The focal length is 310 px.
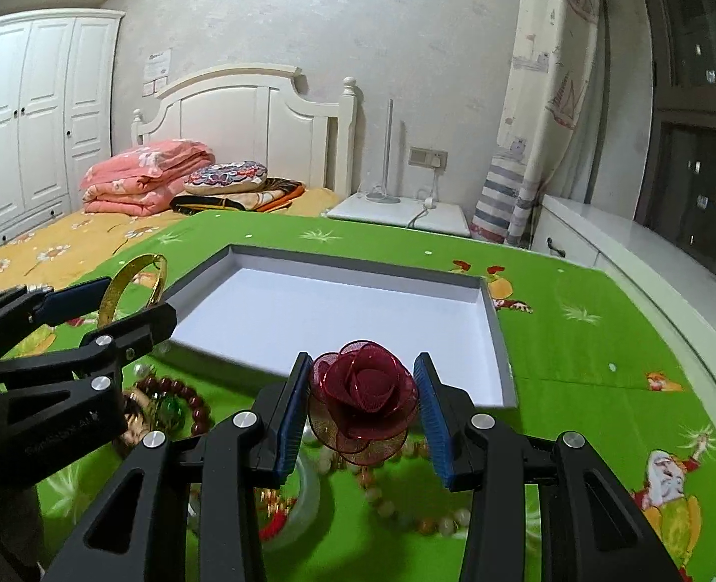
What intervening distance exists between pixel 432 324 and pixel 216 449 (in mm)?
243

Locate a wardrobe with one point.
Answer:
[30, 121]

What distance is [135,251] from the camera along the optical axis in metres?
0.39

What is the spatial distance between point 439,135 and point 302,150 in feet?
2.17

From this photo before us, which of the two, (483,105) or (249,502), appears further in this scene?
(483,105)

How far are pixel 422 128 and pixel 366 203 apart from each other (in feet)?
1.48

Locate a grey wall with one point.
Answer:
(334, 16)

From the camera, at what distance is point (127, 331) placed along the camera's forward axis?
108 millimetres

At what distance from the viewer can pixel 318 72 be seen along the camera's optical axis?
1.22m

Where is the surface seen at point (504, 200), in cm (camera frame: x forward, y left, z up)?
(99.6, -52.7, 32.5)

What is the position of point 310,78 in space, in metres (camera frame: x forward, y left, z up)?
(1.242, 0.234, 1.035)

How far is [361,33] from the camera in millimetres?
1085

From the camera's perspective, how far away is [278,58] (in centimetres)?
121.3

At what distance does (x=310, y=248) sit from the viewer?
0.43 metres

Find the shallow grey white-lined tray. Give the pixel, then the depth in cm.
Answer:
(498, 352), 21.8 cm

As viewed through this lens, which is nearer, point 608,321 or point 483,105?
point 608,321

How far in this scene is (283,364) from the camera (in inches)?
9.04

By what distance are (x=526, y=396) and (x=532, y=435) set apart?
0.04 m

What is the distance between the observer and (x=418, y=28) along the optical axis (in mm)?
1017

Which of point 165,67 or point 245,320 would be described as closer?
point 245,320

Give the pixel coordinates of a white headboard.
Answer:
(261, 111)
